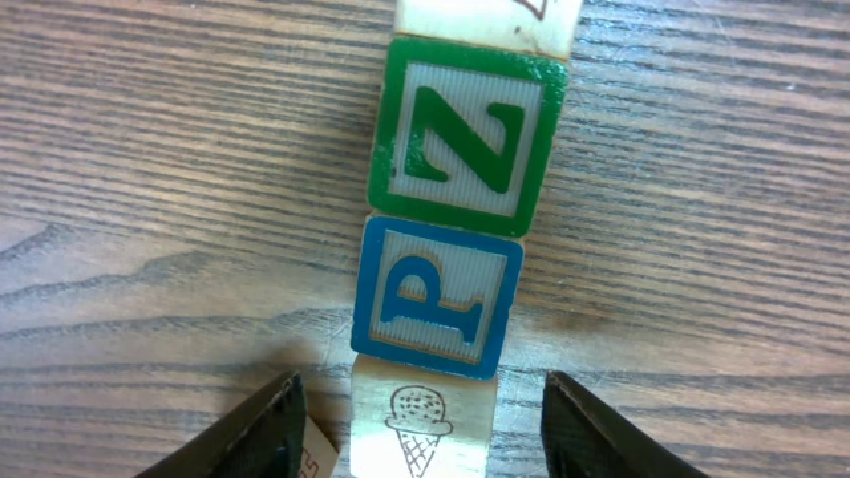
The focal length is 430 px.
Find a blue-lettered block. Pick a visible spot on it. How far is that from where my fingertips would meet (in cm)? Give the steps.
Where the fingertips would meet: pixel (420, 395), depth ≈ 9.5 cm
Blue-lettered block: pixel (438, 278), depth ≈ 8.1 cm
Forward = object depth - fingertip depth = 8.1 - 9.5 = -1.4 cm
Right of the fingertips ≈ 0.4 cm
Down from the fingertips ≈ -2.7 cm
Distance = √(forward² + right² + down²) = √((-1.4)² + 0.4² + (-2.7)²) = 3.1 cm
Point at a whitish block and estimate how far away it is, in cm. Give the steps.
Pixel: (420, 410)
Opposite edges: (352, 416), (493, 416)
Span in pixels = 493 - 352 = 141 px
True span ≈ 3.1 cm
Distance = focal length × true span / span in pixels = 430 × 3.1 / 141 = 9.5 cm
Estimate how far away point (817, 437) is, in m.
0.110
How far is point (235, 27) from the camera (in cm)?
10.3
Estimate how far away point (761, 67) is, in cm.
9.0
